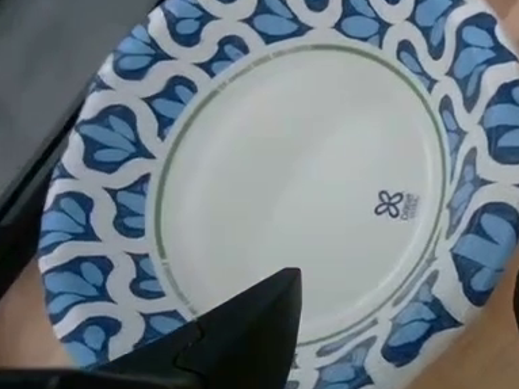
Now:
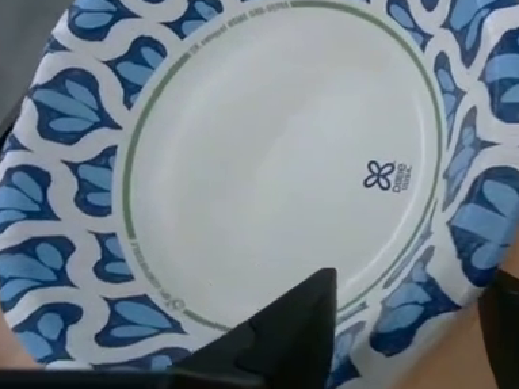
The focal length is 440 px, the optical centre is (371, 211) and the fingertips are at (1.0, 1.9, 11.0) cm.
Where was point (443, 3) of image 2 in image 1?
[447, 55]
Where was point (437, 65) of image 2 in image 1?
[441, 106]
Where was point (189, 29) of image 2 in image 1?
[218, 68]
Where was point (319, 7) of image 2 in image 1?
[335, 50]
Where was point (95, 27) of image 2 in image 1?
[136, 69]
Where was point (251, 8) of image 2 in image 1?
[274, 51]
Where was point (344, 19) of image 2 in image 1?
[358, 62]
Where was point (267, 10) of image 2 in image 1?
[289, 52]
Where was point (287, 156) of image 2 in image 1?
[306, 185]
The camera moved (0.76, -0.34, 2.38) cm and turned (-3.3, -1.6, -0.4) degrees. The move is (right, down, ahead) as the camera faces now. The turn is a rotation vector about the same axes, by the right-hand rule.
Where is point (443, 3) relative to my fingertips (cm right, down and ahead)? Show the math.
Same point in image 1: (447, 55)
Lens distortion: small
With the camera's turn undone = (447, 55) rotated by (3.3, 1.6, 0.4) degrees = (463, 26)
Parallax in y = 26 - 3 = 23 px
Pixels from centre = 26 - 211 = -185 px
Depth = (focal length * move down - pixels from centre * move ahead) / parallax = (440 * (-0.34) - (-185) * 2.38) / 23 = (-149.6 - (-440.3)) / 23 = 290.7 / 23 = 12.6 cm
Right of the camera = (x - centre x) * depth / focal length = (443 - 371) * 12.6 / 440 = 2.1 cm
Down from the camera = (y - centre y) * depth / focal length = (3 - 211) * 12.6 / 440 = -6.0 cm
Offset = (right, down, depth) - fingertips = (2.1, -6.0, 12.6) - (1.0, 1.9, 11.0) = (1.1, -7.9, 1.6) cm
Between the fingers? no
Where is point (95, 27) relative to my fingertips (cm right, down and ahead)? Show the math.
Same point in image 1: (136, 69)
Lens distortion: small
With the camera's turn undone = (136, 69) rotated by (3.3, 1.6, 0.4) degrees = (148, 41)
Parallax in x = 148 - 95 = 53 px
Pixels from centre = 148 - 371 = -223 px
Depth = (focal length * move right - pixels from centre * move ahead) / parallax = (440 * 0.76 - (-223) * 2.38) / 53 = (334.4 - (-530.74)) / 53 = 865.14 / 53 = 16.3 cm
Right of the camera ≈ -10.4 cm
Down from the camera ≈ -6.9 cm
Offset = (right, down, depth) - fingertips = (-10.4, -6.9, 16.3) - (1.0, 1.9, 11.0) = (-11.4, -8.8, 5.3) cm
Between the fingers? no
